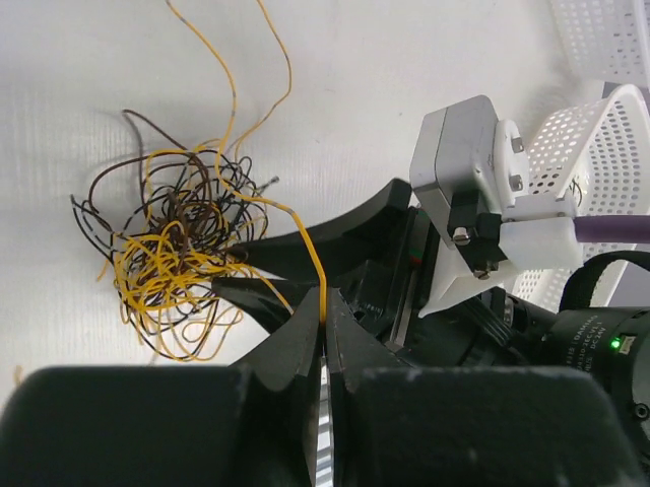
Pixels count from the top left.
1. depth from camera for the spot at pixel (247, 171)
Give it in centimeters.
approx. 30.9 centimeters
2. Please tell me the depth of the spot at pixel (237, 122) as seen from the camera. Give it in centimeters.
approx. 29.6 centimeters
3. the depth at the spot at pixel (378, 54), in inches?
approx. 13.9 inches
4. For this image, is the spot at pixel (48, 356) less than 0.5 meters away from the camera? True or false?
true
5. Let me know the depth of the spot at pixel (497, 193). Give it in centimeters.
approx. 13.7 centimeters
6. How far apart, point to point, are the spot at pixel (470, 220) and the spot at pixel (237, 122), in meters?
approx. 0.217 meters
